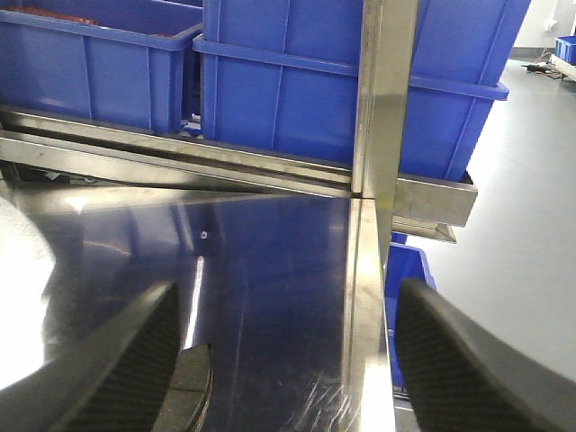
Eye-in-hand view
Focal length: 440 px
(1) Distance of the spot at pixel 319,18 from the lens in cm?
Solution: 65.2 centimeters
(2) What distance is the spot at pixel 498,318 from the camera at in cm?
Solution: 165.5 centimeters
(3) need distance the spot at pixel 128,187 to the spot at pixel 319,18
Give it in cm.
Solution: 38.8 centimeters
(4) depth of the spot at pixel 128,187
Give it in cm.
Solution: 70.1 centimeters
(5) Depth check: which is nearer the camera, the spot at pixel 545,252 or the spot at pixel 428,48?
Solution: the spot at pixel 428,48
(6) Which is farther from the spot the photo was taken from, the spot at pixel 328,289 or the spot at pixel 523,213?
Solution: the spot at pixel 523,213
